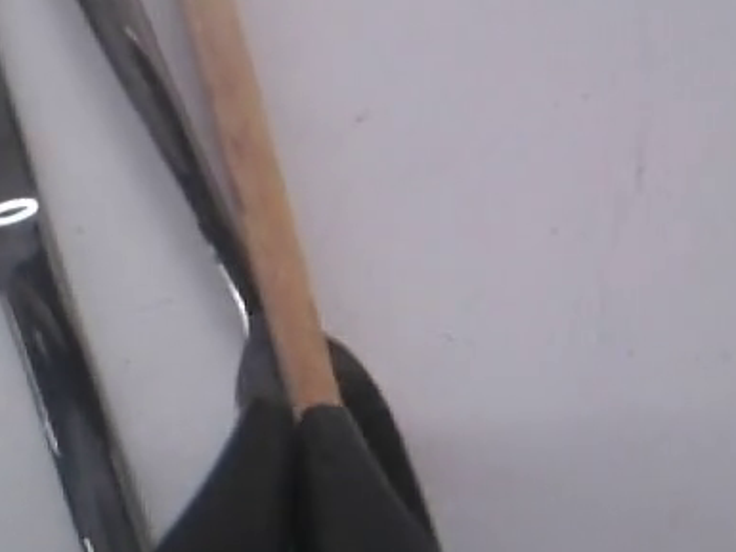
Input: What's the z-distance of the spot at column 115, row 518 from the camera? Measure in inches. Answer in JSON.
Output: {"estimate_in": 5.8}
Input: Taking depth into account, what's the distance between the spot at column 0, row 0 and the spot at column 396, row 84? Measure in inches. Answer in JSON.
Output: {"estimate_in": 2.3}
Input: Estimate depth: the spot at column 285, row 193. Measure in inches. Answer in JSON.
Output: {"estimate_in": 5.5}
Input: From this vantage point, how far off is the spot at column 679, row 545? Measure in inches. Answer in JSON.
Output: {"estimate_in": 6.3}
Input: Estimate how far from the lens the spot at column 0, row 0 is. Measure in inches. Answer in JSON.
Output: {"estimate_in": 5.2}
